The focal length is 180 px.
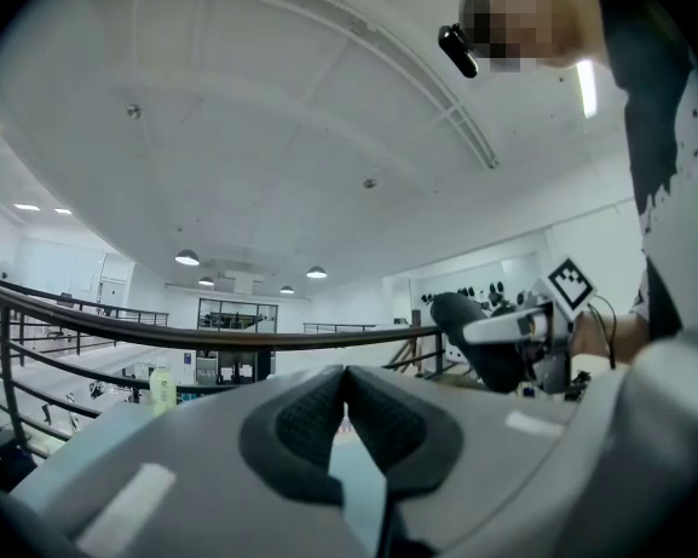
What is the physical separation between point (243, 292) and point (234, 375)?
3836 millimetres

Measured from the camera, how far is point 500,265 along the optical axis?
3.75 metres

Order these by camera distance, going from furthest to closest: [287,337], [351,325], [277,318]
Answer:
[277,318], [351,325], [287,337]

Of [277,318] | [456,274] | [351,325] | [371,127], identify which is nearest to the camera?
[371,127]

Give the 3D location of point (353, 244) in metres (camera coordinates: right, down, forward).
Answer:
(0.147, -1.023, 5.332)

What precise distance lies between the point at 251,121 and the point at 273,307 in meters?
6.33

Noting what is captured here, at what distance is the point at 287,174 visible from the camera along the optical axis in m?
2.93

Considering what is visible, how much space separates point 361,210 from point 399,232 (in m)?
1.04

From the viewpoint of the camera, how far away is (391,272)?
432.4 cm

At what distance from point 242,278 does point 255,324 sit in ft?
6.41

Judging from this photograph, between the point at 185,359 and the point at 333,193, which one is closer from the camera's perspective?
the point at 333,193

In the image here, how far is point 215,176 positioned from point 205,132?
40.37 inches

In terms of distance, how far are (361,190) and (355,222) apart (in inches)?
45.79

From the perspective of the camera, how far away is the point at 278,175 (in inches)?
115.67

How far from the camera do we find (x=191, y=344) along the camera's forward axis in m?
0.52

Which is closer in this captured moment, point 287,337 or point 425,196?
point 287,337

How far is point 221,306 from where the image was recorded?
6.04 m

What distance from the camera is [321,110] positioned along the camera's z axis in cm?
183.6

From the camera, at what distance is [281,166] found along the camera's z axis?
2733mm

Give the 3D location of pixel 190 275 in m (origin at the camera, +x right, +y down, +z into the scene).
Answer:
(-6.054, -0.096, 5.614)

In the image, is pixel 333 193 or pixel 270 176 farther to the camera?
pixel 333 193

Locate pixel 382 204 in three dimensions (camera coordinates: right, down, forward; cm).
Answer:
(76.9, -167.1, 389.7)

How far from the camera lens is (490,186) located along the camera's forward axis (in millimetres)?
2567
